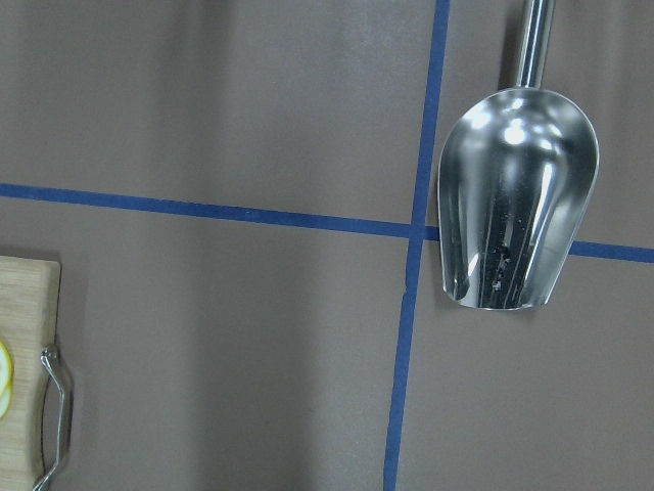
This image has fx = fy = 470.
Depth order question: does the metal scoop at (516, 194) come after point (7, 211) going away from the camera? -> no
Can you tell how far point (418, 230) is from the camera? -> Roughly 336 mm.
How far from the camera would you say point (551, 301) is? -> 332 mm from the camera.
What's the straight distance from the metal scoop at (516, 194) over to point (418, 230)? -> Best guess: 71 mm.
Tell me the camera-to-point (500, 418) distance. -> Close to 337 mm.
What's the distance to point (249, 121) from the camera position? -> Estimated at 341 mm.
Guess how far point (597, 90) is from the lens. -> Roughly 325 mm.
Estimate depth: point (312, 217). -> 341 mm.
